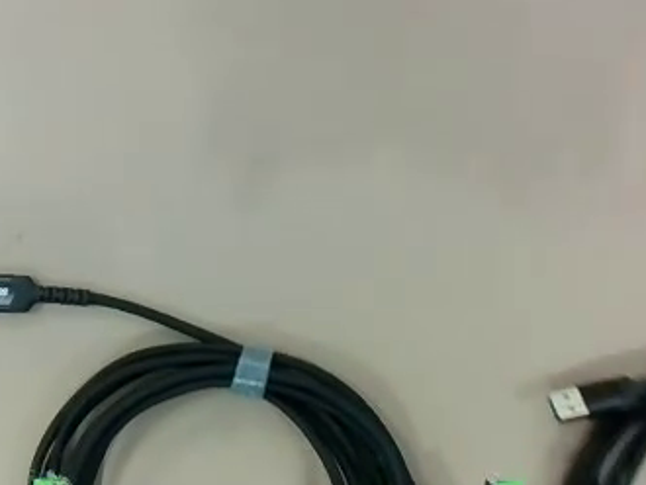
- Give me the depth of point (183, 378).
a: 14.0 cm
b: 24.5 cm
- b
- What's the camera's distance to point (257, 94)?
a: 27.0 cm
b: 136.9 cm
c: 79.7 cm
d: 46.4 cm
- a
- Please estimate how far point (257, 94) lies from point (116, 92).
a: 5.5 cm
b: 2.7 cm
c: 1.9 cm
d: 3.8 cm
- a
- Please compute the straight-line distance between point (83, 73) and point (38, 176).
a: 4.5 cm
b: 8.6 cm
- a
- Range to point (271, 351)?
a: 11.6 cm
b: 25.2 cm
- b
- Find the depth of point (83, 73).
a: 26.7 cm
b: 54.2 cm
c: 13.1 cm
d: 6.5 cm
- a
